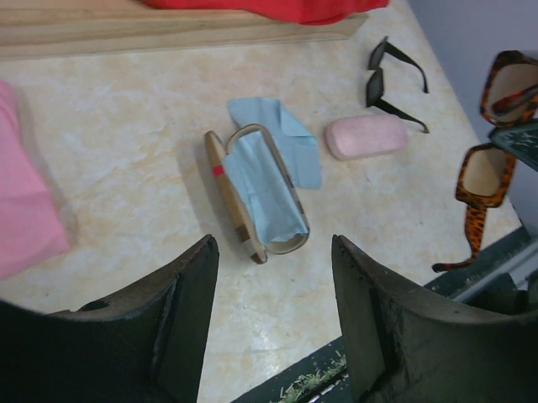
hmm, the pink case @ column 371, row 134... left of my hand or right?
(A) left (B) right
(B)
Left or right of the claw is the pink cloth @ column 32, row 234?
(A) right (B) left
(B)
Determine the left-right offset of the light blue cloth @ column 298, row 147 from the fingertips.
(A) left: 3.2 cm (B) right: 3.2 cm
(B)
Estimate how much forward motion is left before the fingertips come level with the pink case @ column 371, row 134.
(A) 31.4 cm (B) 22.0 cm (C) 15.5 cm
(A)
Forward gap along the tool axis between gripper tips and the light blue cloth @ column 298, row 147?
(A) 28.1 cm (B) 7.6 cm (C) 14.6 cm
(A)
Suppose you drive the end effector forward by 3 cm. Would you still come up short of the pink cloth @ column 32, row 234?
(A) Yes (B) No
(A)
